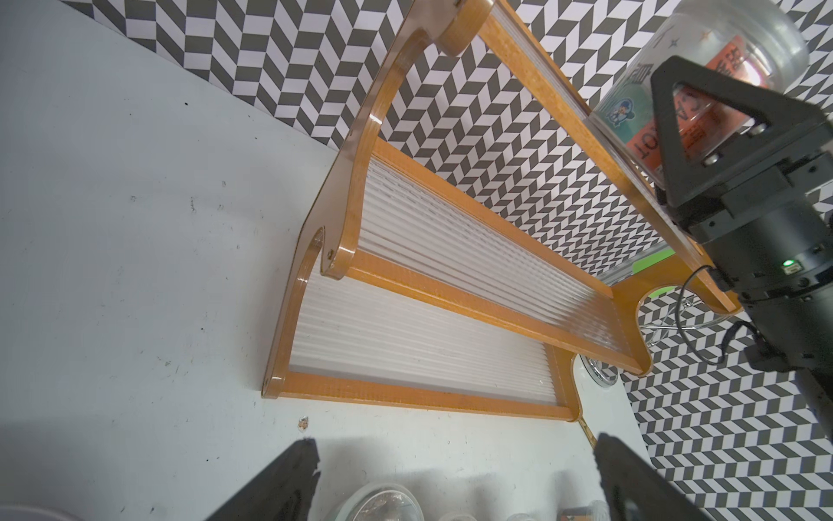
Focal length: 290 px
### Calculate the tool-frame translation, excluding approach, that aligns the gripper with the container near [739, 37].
right: 16.2 centimetres / up: 12.8 centimetres

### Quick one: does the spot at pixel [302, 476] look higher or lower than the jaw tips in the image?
lower

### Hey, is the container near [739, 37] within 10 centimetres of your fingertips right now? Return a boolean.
false

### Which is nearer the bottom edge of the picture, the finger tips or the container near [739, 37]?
the finger tips

